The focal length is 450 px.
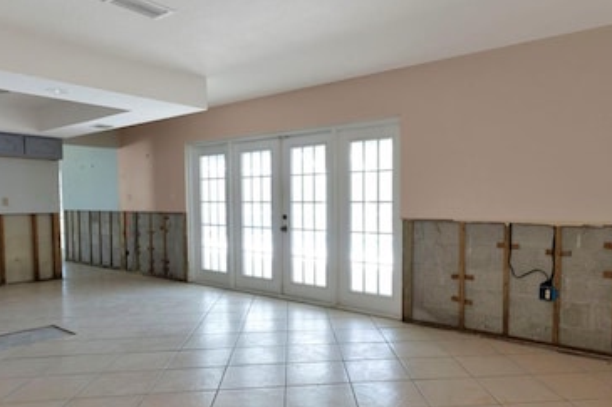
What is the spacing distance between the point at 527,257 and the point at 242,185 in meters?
4.11

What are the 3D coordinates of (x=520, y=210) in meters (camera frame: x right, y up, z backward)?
(1.92, -0.06, -3.86)

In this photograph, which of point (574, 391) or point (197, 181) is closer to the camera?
point (574, 391)

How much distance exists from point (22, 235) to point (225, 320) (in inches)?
183

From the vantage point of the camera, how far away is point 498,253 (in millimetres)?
3982

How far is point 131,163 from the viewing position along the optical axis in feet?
27.9

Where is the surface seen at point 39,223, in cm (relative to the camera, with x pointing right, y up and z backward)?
(-430, -36, -800)

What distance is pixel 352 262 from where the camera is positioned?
208 inches

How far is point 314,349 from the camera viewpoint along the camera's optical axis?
3.91m

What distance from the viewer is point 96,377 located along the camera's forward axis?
3.45 meters

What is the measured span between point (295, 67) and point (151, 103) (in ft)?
5.40

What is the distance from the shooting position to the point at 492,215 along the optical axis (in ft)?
13.3

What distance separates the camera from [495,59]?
4022 millimetres

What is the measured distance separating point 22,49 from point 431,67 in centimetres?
359

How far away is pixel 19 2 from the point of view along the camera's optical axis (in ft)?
11.5

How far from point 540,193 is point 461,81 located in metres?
1.31

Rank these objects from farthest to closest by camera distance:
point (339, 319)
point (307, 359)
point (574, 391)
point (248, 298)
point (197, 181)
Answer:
point (197, 181)
point (248, 298)
point (339, 319)
point (307, 359)
point (574, 391)

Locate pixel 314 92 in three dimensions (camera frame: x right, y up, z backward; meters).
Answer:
(0.14, 1.32, -5.59)

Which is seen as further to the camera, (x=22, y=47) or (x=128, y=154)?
(x=128, y=154)

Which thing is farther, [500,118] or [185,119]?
[185,119]

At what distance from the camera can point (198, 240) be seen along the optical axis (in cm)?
747

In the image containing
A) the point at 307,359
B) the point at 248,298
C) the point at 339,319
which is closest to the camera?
the point at 307,359

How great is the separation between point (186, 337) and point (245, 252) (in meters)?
2.39
